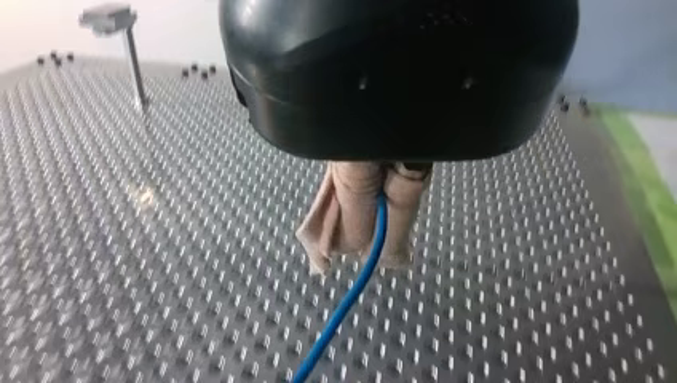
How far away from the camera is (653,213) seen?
0.44 metres

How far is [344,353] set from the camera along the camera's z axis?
29.6 cm

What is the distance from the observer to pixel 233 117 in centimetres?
58.8

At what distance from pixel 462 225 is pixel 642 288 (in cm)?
13.7

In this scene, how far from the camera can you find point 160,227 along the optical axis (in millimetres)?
400

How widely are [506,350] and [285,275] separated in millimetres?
157

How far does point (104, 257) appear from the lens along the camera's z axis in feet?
1.19

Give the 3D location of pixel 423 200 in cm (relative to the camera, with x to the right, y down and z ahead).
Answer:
(7.3, -0.6, 44.4)

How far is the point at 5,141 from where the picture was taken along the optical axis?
52.1 centimetres

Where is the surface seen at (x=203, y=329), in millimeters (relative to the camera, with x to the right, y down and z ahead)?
(-89, 78, 307)

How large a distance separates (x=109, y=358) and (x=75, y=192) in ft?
0.69

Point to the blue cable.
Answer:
[344, 311]

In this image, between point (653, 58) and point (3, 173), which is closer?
point (3, 173)

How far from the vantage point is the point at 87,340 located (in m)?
0.30

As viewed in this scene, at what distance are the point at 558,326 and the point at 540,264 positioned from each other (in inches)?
2.54

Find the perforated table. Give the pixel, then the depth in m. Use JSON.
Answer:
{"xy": [158, 264], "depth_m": 0.360}

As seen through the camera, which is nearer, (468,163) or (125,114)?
(468,163)

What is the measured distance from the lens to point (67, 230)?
389 mm

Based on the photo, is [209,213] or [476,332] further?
[209,213]
